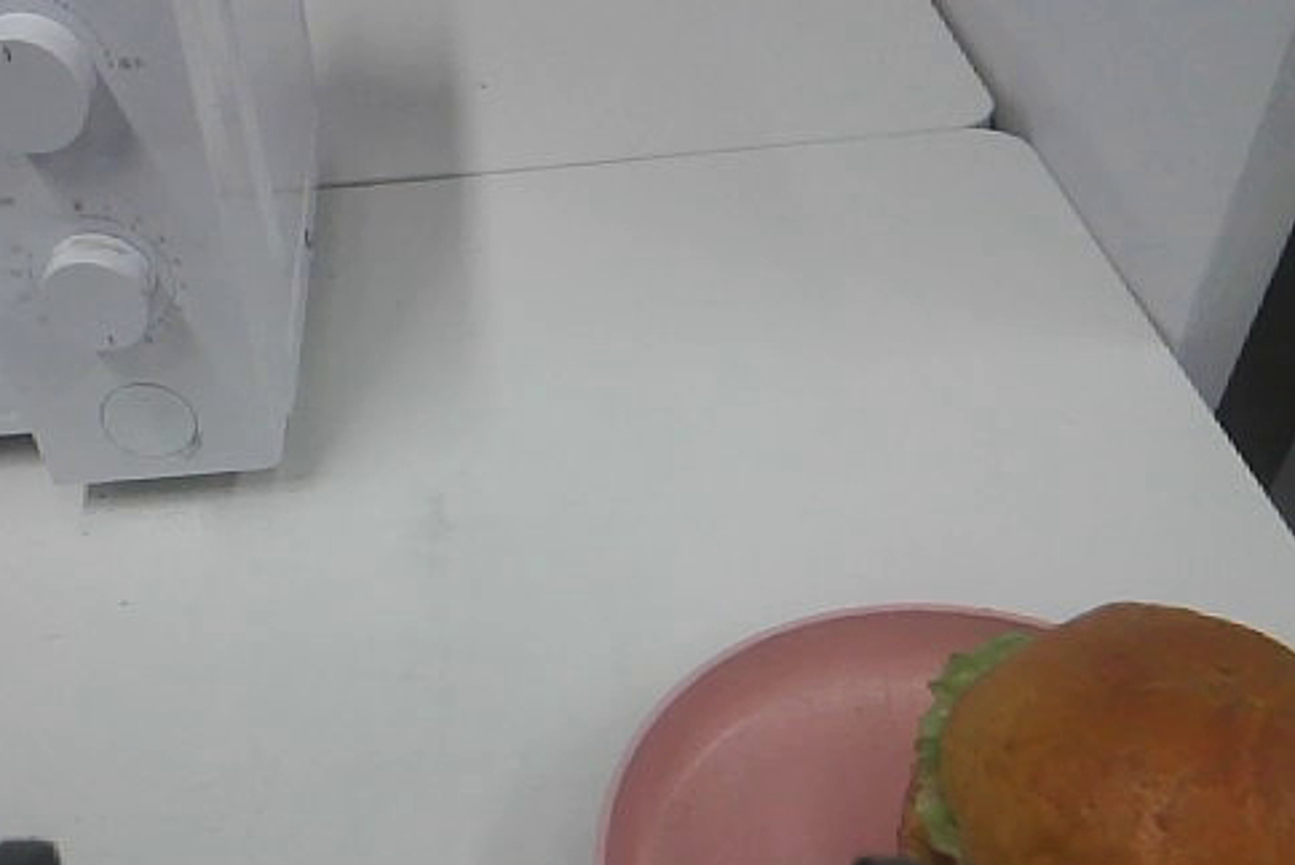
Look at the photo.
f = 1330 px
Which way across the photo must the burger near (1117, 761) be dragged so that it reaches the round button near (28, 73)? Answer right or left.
Left
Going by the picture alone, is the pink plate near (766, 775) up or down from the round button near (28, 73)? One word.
Down
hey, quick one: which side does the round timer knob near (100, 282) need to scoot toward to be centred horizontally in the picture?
Right
